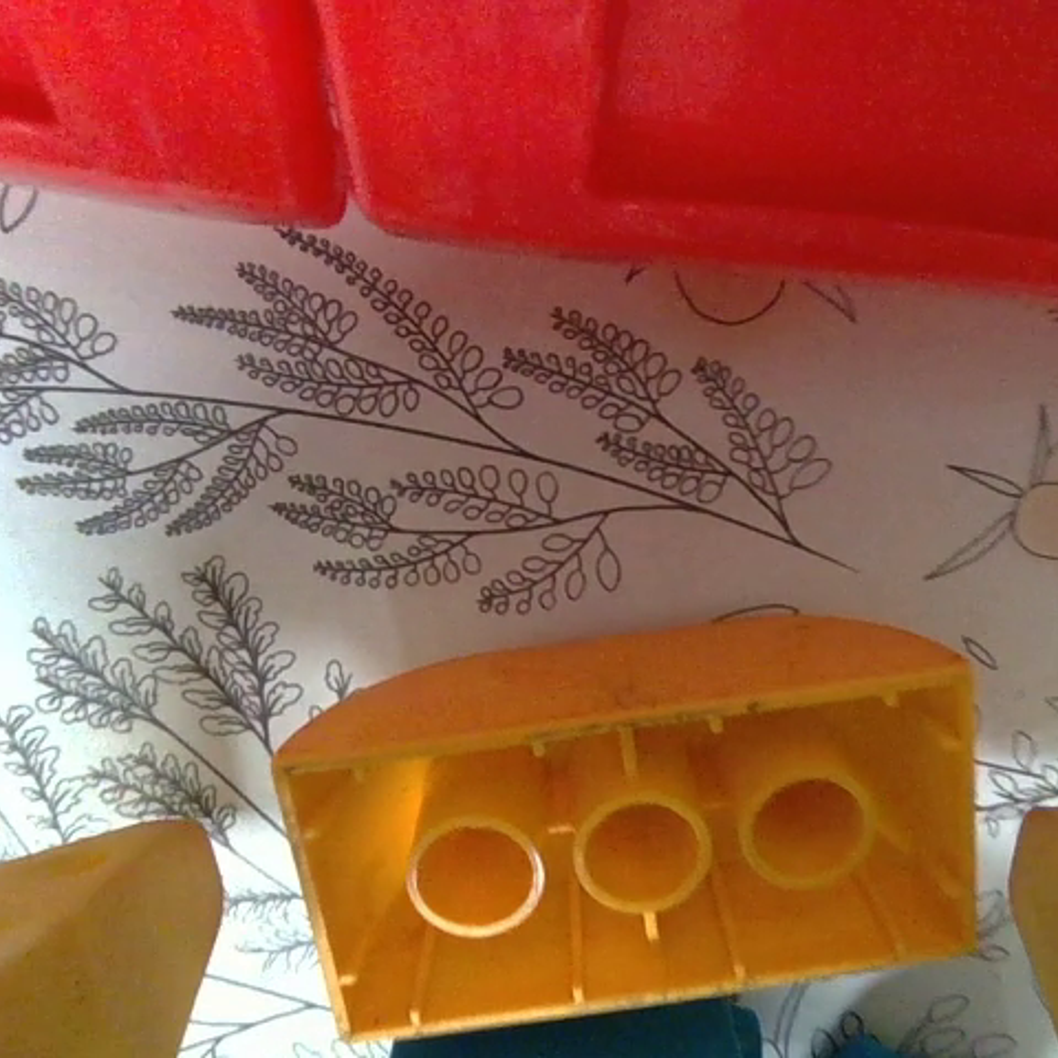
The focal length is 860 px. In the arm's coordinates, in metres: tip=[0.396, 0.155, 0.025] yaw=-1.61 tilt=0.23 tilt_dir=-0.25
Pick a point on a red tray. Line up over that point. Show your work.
Red tray: pixel (776, 133)
Spot straight below the gripper: (616, 856)
Offset right in the picture ~ 0.008 m
Offset up in the picture ~ 0.067 m
Picture right, in the arm's axes = (cos(yaw), sin(yaw)) = (cos(-1.61), sin(-1.61)) = (-0.039, -0.999)
Picture up, in the arm's axes = (-sin(yaw), cos(yaw)) = (0.999, -0.039)
Move = offset right * picture right + offset up * picture up = 0.008 * (-0.039, -0.999) + 0.067 * (0.999, -0.039) = (0.067, -0.011) m
New position = tip + move = (0.396, 0.155) + (0.067, -0.011) = (0.463, 0.144) m
Distance to move = sqrt(0.067**2 + (-0.011)**2) = 0.068 m
Lined up before moving (within 0.02 m)? 0.068 >= 0.02, so no
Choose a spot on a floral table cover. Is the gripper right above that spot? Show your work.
Floral table cover: pixel (558, 441)
Spot straight below the gripper: (616, 856)
Offset right in the picture ~ -0.005 m
Offset up in the picture ~ 0.045 m
Picture right, in the arm's axes = (cos(yaw), sin(yaw)) = (cos(-1.61), sin(-1.61)) = (-0.039, -0.999)
Picture up, in the arm's axes = (-sin(yaw), cos(yaw)) = (0.999, -0.039)
Move = offset right * picture right + offset up * picture up = -0.005 * (-0.039, -0.999) + 0.045 * (0.999, -0.039) = (0.045, 0.003) m
New position = tip + move = (0.396, 0.155) + (0.045, 0.003) = (0.441, 0.158) m
Distance to move = sqrt(0.045**2 + 0.003**2) = 0.045 m
Lined up (within 0.02 m)? 0.045 >= 0.02, so no
